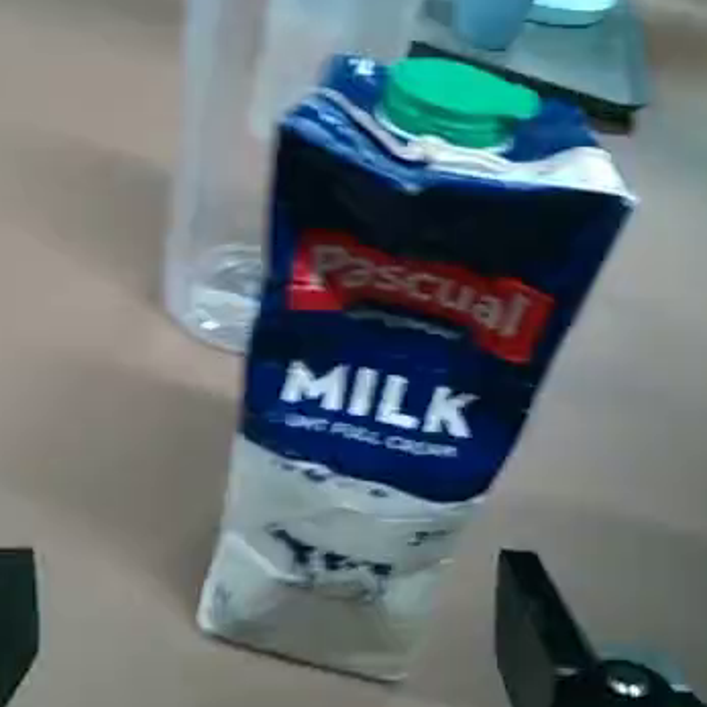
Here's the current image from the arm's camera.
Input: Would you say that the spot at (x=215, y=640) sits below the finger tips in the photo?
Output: Yes.
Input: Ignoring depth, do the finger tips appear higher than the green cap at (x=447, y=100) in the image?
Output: No.
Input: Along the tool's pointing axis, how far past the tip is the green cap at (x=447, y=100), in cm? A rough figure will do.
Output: Something like 4 centimeters.
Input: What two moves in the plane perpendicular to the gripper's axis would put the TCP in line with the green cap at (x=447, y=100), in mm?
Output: It's 38 millimeters to the right and 93 millimeters up in the gripper's frame.
